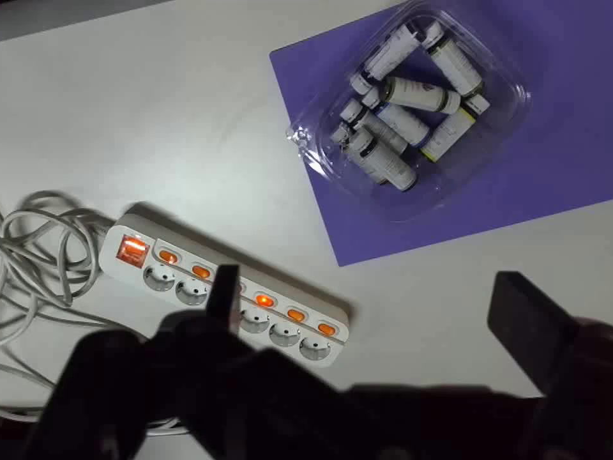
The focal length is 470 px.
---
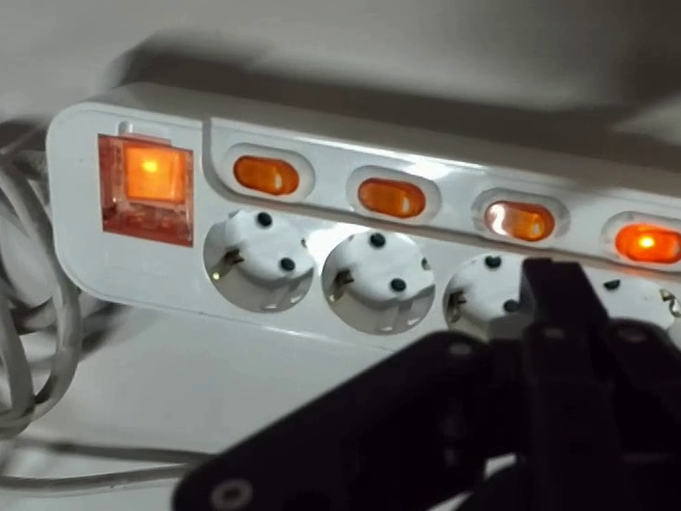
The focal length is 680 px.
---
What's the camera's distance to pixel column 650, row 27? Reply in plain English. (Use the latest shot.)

Pixel column 650, row 27 has a depth from the camera of 21.0 cm.

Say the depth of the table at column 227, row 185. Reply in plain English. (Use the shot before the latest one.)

The distance from the camera to the table at column 227, row 185 is 54.2 cm.

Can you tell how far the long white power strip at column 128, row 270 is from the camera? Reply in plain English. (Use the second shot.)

The camera is separated from the long white power strip at column 128, row 270 by 25.2 cm.

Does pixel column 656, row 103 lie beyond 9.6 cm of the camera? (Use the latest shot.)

Yes

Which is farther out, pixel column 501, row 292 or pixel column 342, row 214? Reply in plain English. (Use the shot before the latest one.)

Out of pixel column 501, row 292 and pixel column 342, row 214, the one further from the camera is pixel column 342, row 214.

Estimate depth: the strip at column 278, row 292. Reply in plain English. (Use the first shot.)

From where the picture was taken, the strip at column 278, row 292 is about 56.2 cm away.

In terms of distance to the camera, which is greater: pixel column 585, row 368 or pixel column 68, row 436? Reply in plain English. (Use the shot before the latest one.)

Comparing pixel column 585, row 368 with pixel column 68, row 436, the object at greater depth is pixel column 585, row 368.

